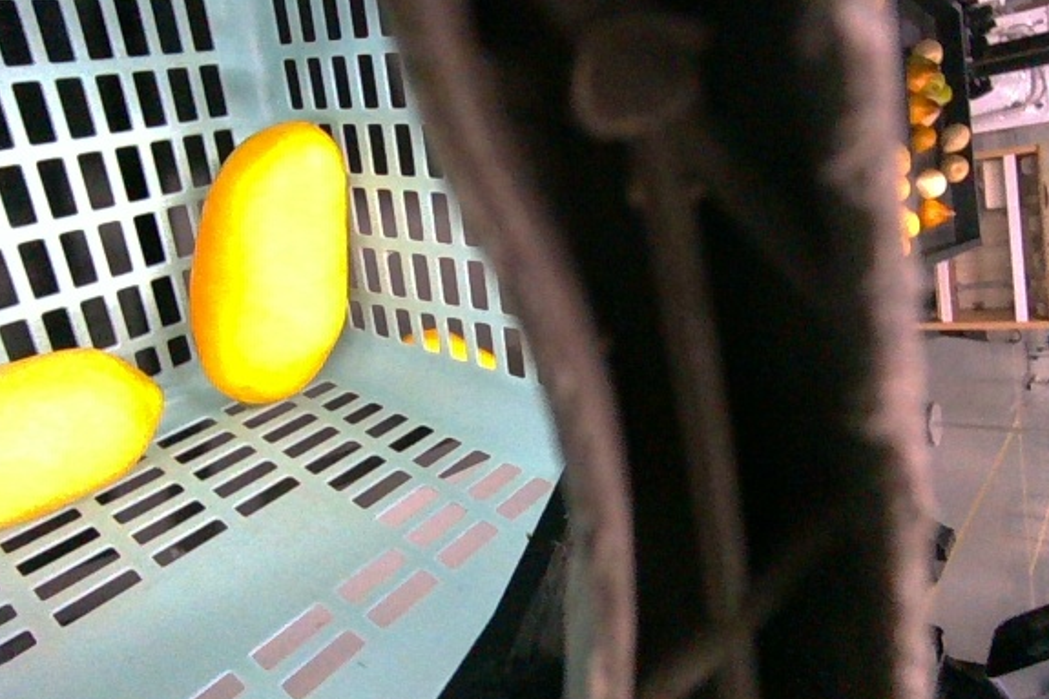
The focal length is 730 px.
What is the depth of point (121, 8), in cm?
27.3
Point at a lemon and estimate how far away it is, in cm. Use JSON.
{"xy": [53, 435], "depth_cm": 23.7}
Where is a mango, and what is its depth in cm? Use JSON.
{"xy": [267, 261], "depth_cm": 28.1}
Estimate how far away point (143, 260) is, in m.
0.29
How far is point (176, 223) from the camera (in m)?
0.30
